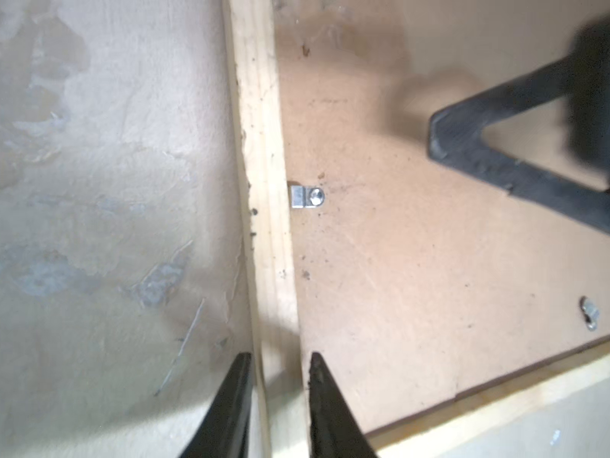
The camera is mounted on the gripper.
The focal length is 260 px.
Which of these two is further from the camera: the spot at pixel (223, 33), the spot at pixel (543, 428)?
My answer is the spot at pixel (543, 428).
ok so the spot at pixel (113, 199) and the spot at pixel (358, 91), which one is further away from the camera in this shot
The spot at pixel (358, 91) is further away.
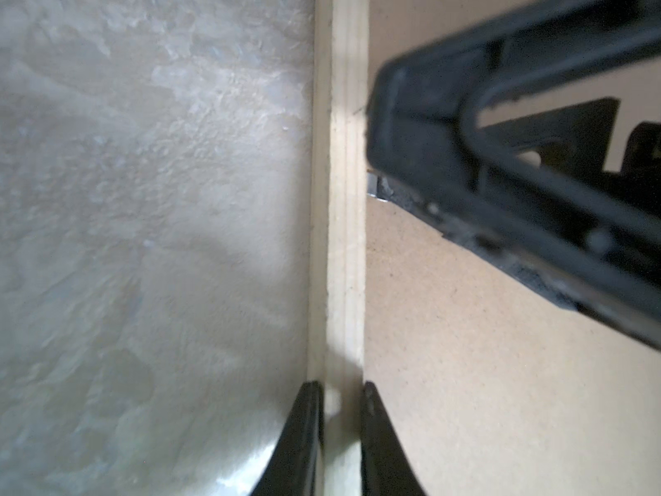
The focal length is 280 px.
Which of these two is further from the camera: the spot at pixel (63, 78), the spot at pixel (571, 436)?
My answer is the spot at pixel (571, 436).
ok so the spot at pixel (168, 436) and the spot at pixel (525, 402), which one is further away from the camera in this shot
The spot at pixel (525, 402) is further away.
